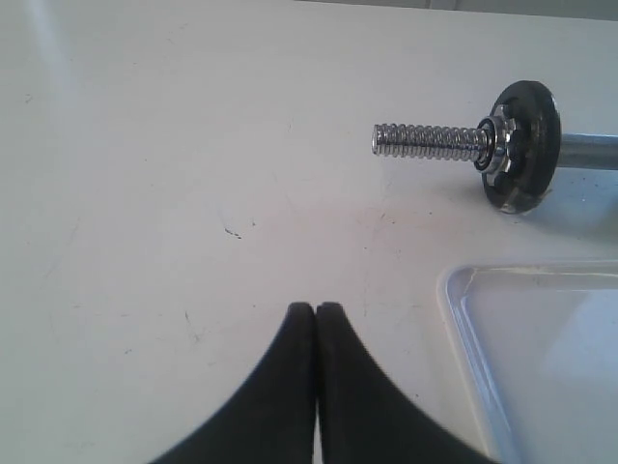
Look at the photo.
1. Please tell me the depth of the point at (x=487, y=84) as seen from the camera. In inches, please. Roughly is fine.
20
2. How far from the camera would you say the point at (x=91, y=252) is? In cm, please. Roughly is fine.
30
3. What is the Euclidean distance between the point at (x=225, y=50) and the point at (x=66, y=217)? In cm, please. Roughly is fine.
28
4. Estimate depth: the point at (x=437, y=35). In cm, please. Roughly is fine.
59
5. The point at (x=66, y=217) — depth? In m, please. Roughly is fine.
0.32
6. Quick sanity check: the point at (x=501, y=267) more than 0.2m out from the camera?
yes
